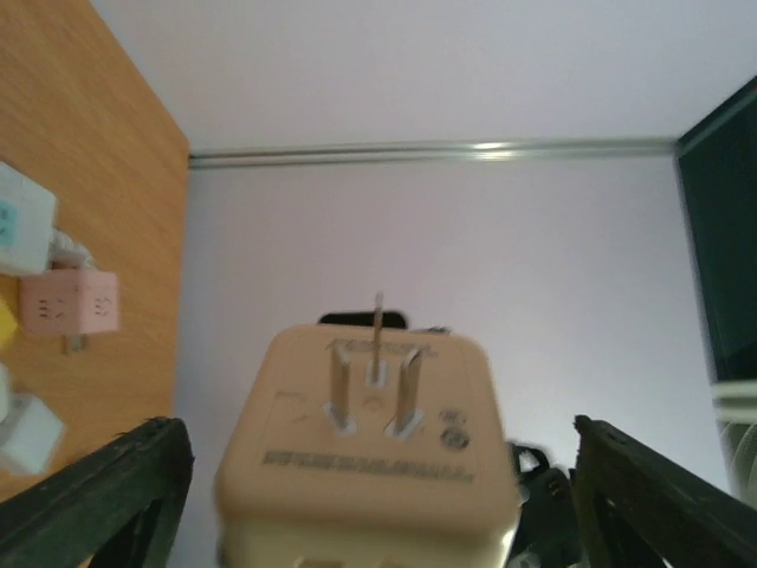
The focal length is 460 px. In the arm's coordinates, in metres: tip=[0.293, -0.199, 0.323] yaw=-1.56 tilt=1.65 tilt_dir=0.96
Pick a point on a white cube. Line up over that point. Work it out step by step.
White cube: at (27, 204)
Where the gripper would land: left of the image
Offset right in the image ≈ -0.253 m, ignoring height (the point only appears right of the landing spot because of the viewpoint)
Offset up in the image ≈ 0.207 m
Image right, in the arm's axes = (cos(yaw), sin(yaw)) = (cos(-1.56), sin(-1.56)) = (0.011, -1.000)
Image up, in the arm's axes = (-sin(yaw), cos(yaw)) = (1.000, 0.011)
Move = offset right × image right + offset up × image up = -0.253 × (0.011, -1.000) + 0.207 × (1.000, 0.011) = (0.204, 0.255) m
Goal = tip + move = (0.293, -0.199) + (0.204, 0.255) = (0.497, 0.056) m
Distance to move = √(0.204² + 0.255²) = 0.327 m
Lined up to begin with (within 0.02 m)? 0.327 ≥ 0.02, so no
